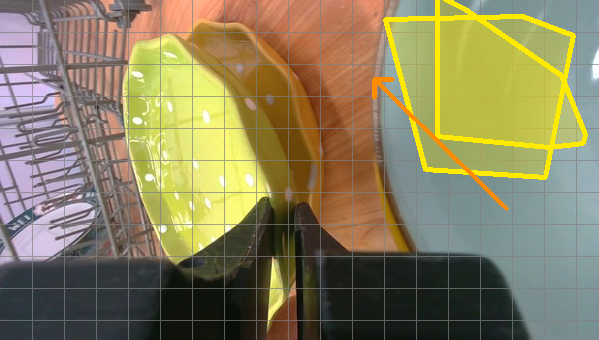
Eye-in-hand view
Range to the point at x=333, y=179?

205 millimetres

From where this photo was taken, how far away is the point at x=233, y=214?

203 millimetres

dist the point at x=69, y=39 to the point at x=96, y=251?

366 millimetres

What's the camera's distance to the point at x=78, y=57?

507 millimetres

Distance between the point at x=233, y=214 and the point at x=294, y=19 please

132 millimetres

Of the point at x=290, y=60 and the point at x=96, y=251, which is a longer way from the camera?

The point at x=96, y=251

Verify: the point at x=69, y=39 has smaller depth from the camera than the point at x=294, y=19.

No

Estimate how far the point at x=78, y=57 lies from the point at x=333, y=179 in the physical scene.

534 millimetres

